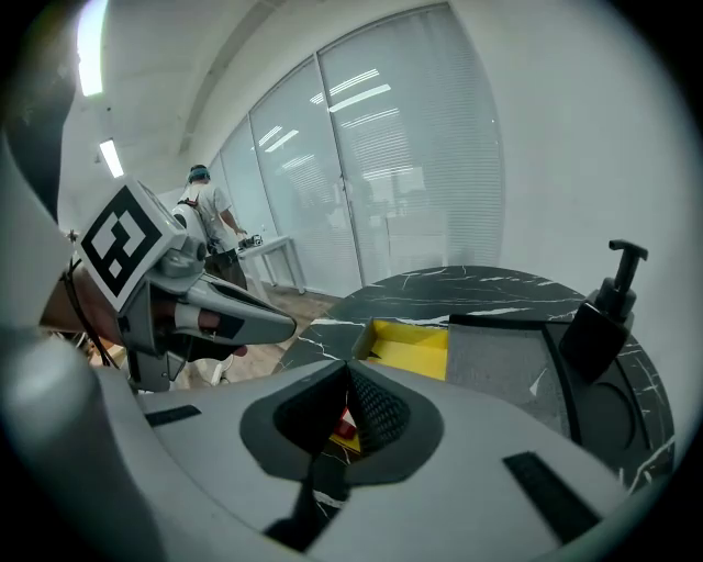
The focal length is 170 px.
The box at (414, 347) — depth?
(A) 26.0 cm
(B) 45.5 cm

A

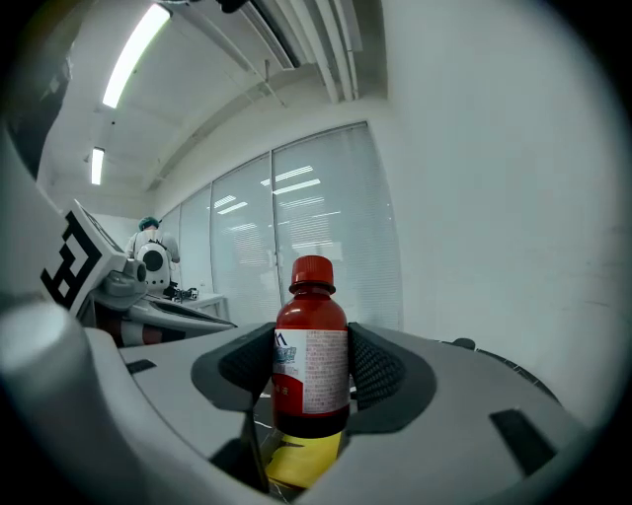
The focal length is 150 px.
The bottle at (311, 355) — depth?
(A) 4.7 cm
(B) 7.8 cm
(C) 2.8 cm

B

